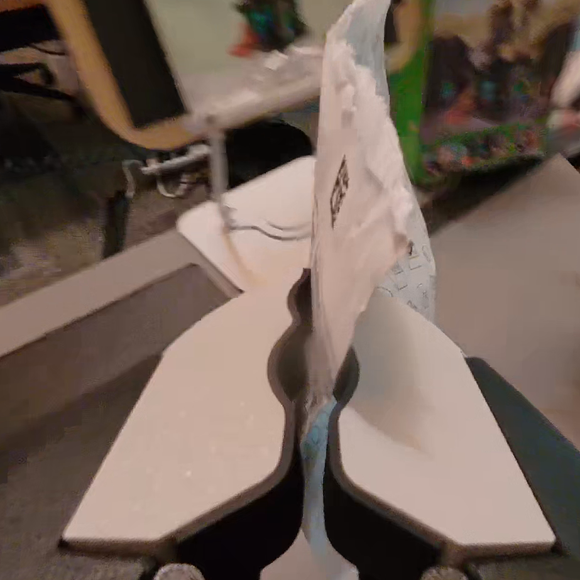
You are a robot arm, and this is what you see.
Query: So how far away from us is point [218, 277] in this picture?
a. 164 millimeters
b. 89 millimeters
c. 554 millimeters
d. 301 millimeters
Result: c. 554 millimeters
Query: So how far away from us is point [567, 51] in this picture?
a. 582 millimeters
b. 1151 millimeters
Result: a. 582 millimeters
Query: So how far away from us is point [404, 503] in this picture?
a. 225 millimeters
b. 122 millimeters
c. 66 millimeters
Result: c. 66 millimeters
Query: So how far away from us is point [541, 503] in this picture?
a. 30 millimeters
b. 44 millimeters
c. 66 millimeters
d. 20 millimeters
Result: c. 66 millimeters
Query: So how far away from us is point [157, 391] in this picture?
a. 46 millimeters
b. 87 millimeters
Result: b. 87 millimeters
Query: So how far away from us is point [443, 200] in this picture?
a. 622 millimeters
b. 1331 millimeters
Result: a. 622 millimeters
